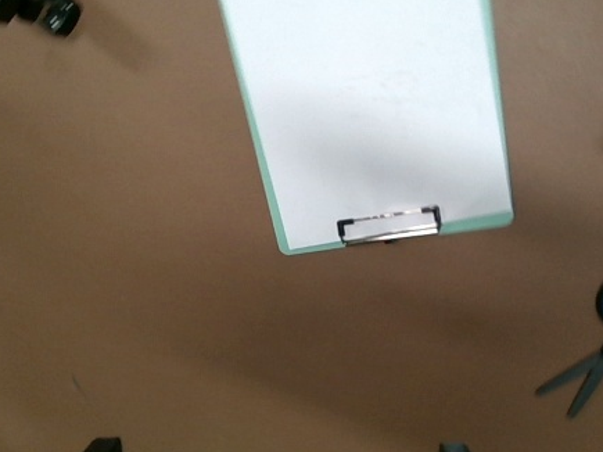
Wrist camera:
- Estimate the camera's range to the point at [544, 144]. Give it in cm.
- 44.8 cm
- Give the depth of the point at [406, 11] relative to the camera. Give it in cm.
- 44.9 cm
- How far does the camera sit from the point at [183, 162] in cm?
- 54.0 cm
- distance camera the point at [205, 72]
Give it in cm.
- 51.0 cm
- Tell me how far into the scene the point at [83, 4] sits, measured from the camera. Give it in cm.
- 52.4 cm
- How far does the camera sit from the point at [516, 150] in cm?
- 45.6 cm
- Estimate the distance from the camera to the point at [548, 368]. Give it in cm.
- 49.7 cm
